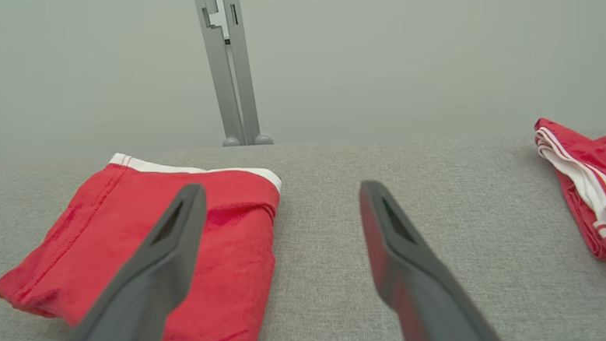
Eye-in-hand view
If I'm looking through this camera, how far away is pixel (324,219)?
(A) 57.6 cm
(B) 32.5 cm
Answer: B
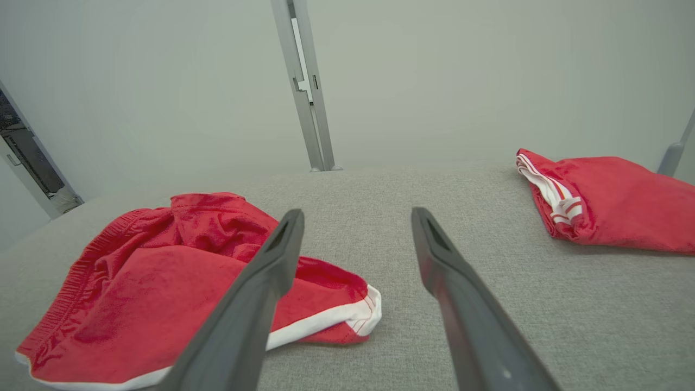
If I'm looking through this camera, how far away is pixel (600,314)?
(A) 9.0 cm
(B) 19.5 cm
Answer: B
